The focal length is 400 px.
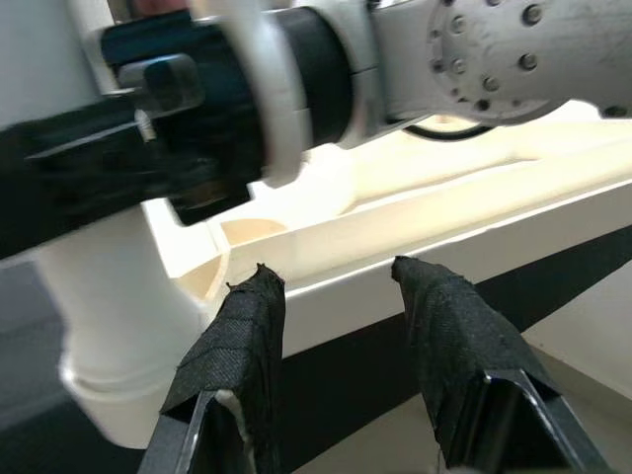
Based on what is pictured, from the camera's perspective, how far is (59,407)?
0.585 ft

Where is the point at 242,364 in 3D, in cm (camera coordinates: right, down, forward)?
(-1.3, 2.1, 6.6)

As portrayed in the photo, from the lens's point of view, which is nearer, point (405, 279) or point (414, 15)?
point (405, 279)

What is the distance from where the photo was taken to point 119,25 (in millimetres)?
101

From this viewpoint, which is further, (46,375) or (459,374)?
(46,375)

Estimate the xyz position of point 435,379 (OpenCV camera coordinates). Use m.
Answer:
(0.022, 0.028, 0.077)

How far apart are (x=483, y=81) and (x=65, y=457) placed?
0.747 feet

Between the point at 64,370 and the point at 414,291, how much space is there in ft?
0.577

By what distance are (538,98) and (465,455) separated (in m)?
0.101

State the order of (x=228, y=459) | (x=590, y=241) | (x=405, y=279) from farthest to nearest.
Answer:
(x=590, y=241)
(x=405, y=279)
(x=228, y=459)

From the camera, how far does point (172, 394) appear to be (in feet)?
0.210

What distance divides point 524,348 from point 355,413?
0.220m

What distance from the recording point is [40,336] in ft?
0.711

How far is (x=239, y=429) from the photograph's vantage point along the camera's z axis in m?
0.064

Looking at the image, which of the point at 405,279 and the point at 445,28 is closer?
the point at 405,279

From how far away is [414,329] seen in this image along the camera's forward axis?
90mm

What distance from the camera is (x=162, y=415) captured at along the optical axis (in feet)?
0.203

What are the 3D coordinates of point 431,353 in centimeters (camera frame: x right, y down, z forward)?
(2.2, 2.3, 8.0)

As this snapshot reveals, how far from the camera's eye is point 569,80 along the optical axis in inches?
4.35

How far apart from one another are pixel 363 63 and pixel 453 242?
4.69 inches

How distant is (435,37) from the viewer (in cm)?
12.8

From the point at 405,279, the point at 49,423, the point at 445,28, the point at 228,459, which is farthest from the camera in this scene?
the point at 49,423
